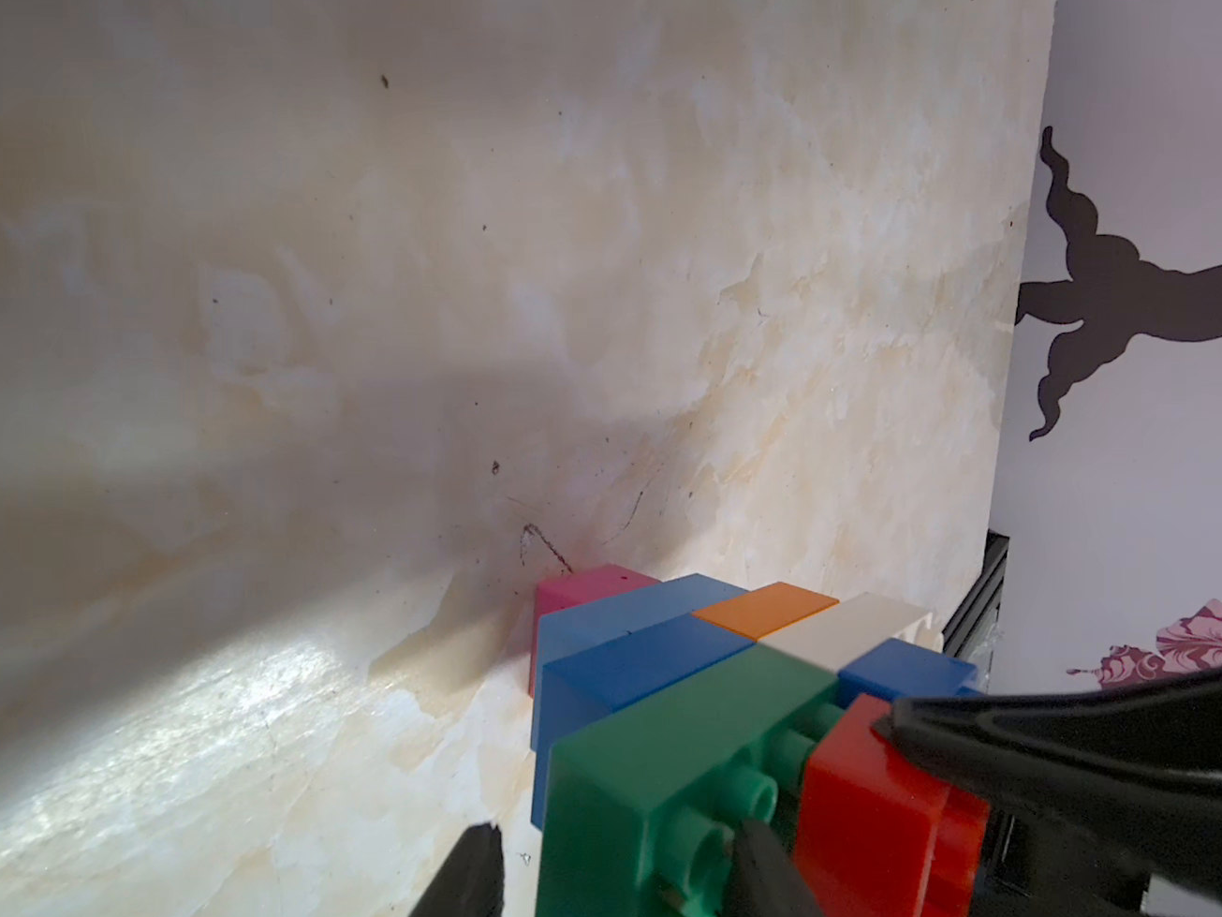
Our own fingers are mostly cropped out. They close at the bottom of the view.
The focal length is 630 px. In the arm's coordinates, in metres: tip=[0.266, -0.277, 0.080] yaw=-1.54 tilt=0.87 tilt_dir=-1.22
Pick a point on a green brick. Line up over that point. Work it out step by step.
Green brick: pixel (638, 746)
Going straight down, the gripper lands at: (608, 864)
Offset right in the image ≈ 0.005 m
Offset up in the image ≈ 0.016 m
Image right, in the arm's axes = (cos(yaw), sin(yaw)) = (cos(-1.54), sin(-1.54)) = (0.031, -1.000)
Image up, in the arm's axes = (-sin(yaw), cos(yaw)) = (1.000, 0.031)
Move = offset right × image right + offset up × image up = 0.005 × (0.031, -1.000) + 0.016 × (1.000, 0.031) = (0.016, -0.005) m
Goal = tip + move = (0.266, -0.277) + (0.016, -0.005) = (0.282, -0.282) m
Distance to move = √(0.016² + (-0.005)²) = 0.017 m
Lined up to begin with (within 0.02 m)? 0.017 < 0.02, so yes
